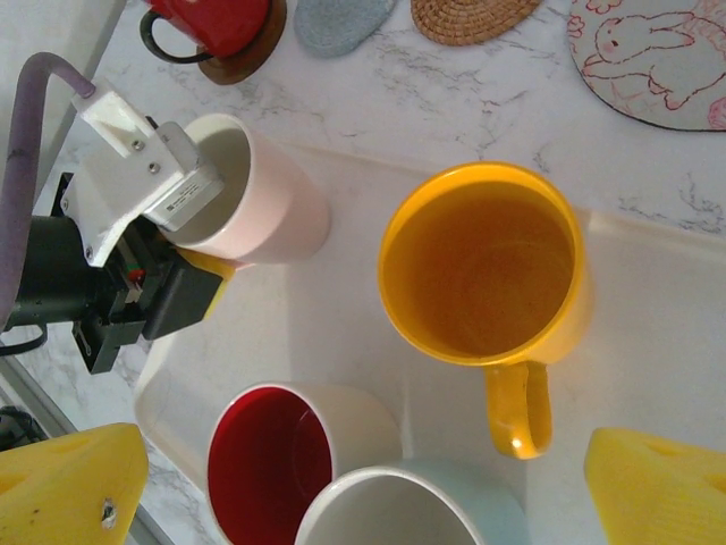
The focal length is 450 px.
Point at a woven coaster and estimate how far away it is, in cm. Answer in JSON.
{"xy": [447, 22], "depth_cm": 32.1}
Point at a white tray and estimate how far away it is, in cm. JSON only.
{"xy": [647, 371], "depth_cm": 21.8}
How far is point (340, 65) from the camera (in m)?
0.37
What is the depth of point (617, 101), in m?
0.25
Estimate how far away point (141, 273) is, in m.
0.23
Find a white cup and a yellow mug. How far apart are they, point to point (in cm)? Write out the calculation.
White cup: at (268, 216), depth: about 25.7 cm
Yellow mug: at (484, 283), depth: about 25.8 cm
Difference across the image: about 13.1 cm
Depth difference = 25.8 - 25.7 = 0.1 cm
Total distance = sqrt(difference across the image^2 + depth difference^2) = sqrt(13.1^2 + 0.1^2) = 13.1 cm
